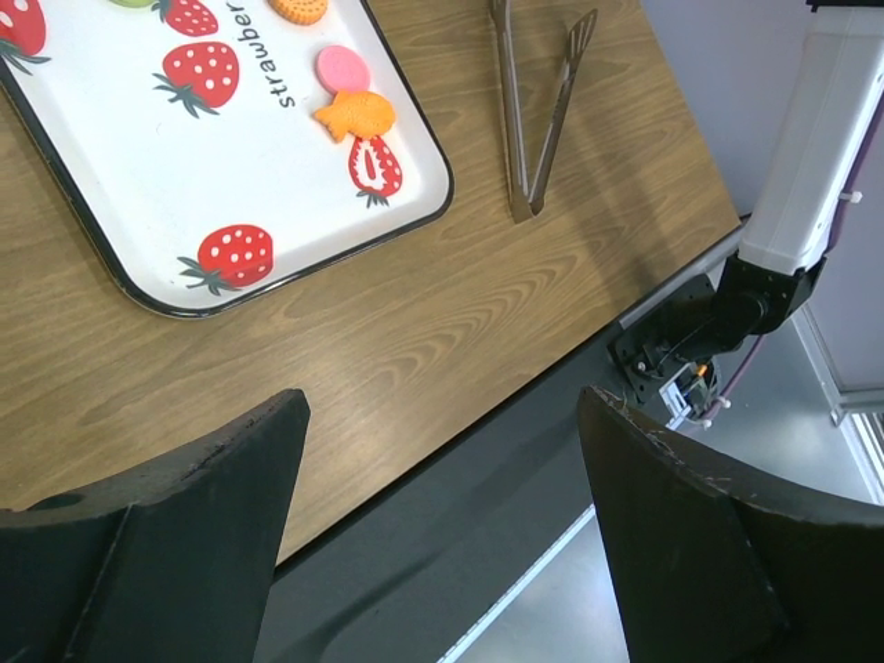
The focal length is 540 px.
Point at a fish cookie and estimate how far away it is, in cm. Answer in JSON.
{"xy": [361, 113], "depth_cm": 41.6}
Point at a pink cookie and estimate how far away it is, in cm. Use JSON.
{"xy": [341, 72], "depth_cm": 42.6}
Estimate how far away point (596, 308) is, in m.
0.542
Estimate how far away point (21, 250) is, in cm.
30.3
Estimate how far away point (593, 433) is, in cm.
13.5
